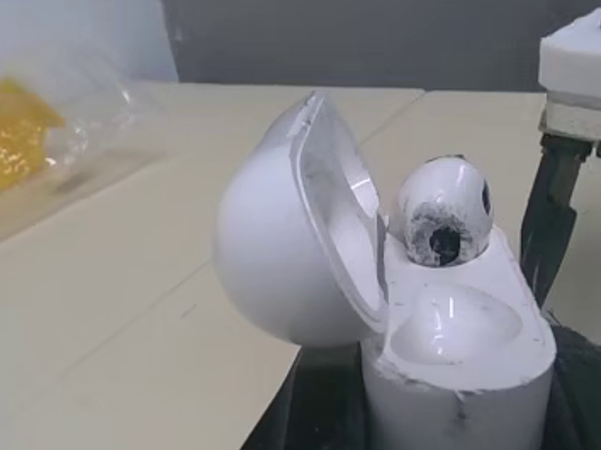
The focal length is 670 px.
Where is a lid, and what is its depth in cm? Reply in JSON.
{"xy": [299, 265], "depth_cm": 6.5}
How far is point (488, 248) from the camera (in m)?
0.081
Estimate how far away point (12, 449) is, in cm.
25.2
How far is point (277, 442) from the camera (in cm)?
6.5
